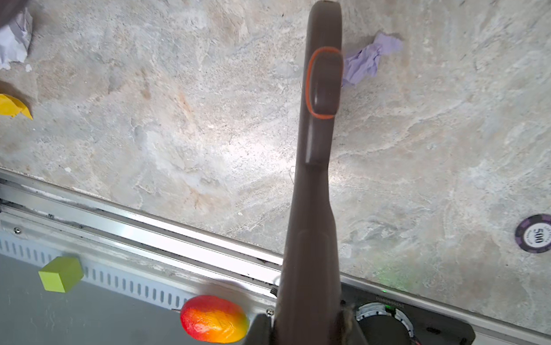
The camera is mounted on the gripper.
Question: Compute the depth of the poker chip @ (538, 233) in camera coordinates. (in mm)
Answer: The poker chip @ (538, 233) sits about 271 millimeters away.

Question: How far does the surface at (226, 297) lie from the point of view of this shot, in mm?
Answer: The camera is 385 millimeters from the surface at (226, 297).

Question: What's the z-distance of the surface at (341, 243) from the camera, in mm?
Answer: About 329 millimeters from the camera.

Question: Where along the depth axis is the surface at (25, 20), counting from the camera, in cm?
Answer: The depth is 30.6 centimeters.

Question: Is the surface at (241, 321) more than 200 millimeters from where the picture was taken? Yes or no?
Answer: Yes.

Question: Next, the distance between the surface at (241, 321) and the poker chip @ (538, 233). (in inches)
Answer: Looks like 12.9 inches.

